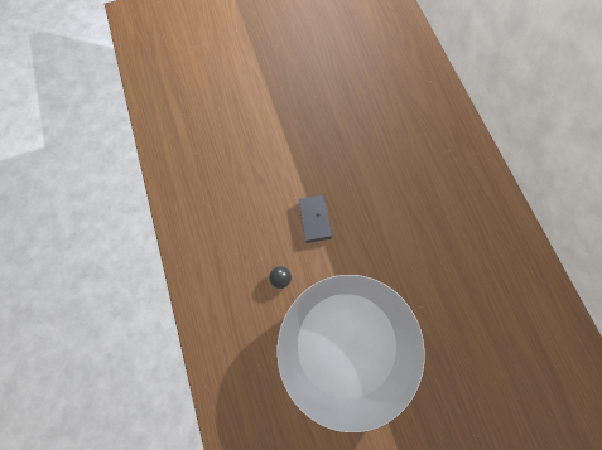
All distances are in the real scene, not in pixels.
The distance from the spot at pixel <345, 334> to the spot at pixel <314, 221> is 20.6 centimetres.
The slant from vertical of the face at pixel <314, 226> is 90°.
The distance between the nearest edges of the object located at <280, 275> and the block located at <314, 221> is 5.9 centimetres.
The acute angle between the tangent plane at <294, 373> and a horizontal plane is 71°.
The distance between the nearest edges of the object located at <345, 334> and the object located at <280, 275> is 4.4 centimetres.
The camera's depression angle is 75°.
